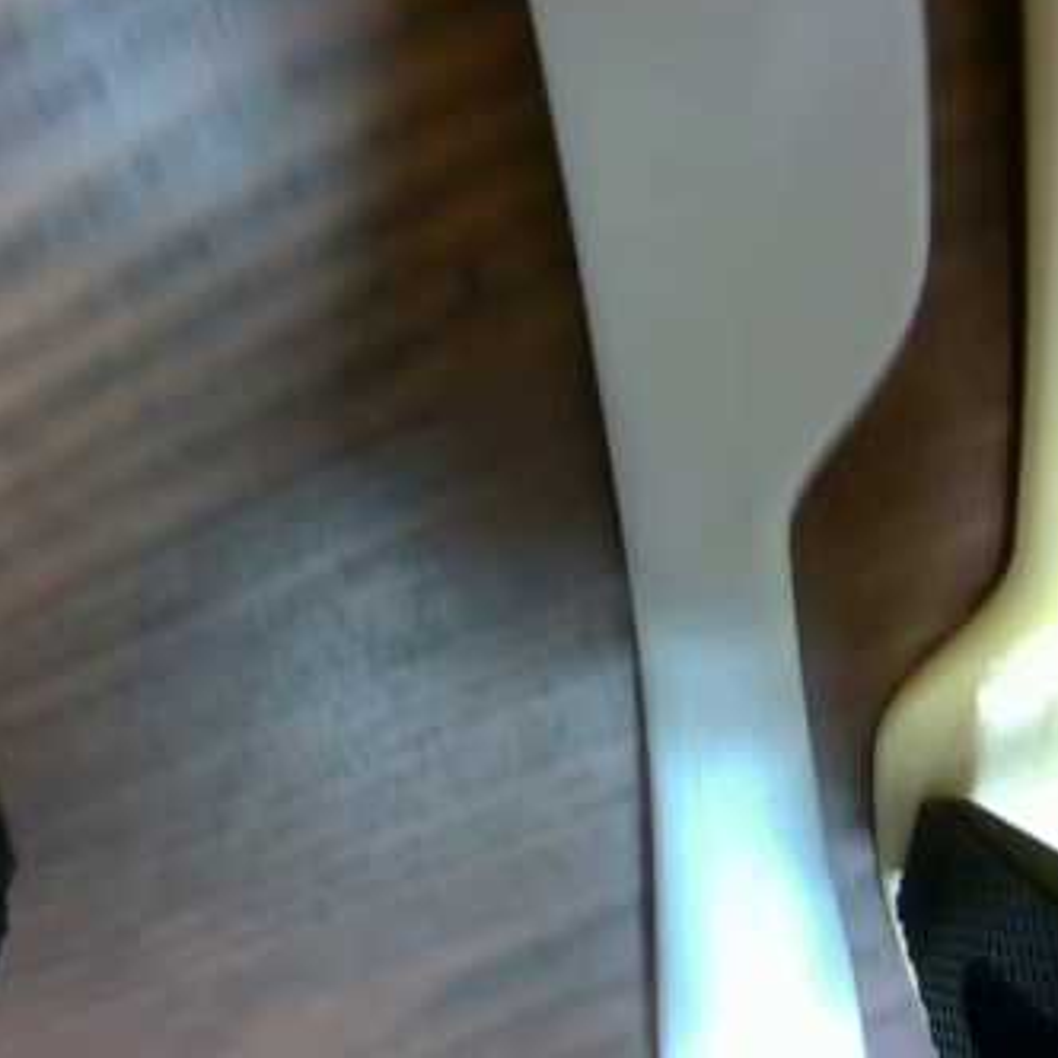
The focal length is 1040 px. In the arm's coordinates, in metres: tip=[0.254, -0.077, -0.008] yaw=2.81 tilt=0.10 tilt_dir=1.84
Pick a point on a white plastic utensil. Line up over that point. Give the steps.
White plastic utensil: pixel (724, 17)
Going straight down, the gripper lands at: (434, 838)
Error right in the image ~ 0.018 m
Error up in the image ~ 0.071 m
Image right, in the arm's axes = (cos(yaw), sin(yaw)) = (cos(2.81), sin(2.81)) = (-0.946, 0.326)
Image up, in the arm's axes = (-sin(yaw), cos(yaw)) = (-0.326, -0.946)
Move = error right * image right + error up * image up = 0.018 * (-0.946, 0.326) + 0.071 * (-0.326, -0.946) = (-0.040, -0.061) m
Goal = tip + move = (0.254, -0.077) + (-0.040, -0.061) = (0.214, -0.138) m
Distance to move = sqrt((-0.040)**2 + (-0.061)**2) = 0.073 m
Already lined up (within 0.02 m)? 0.073 >= 0.02, so no
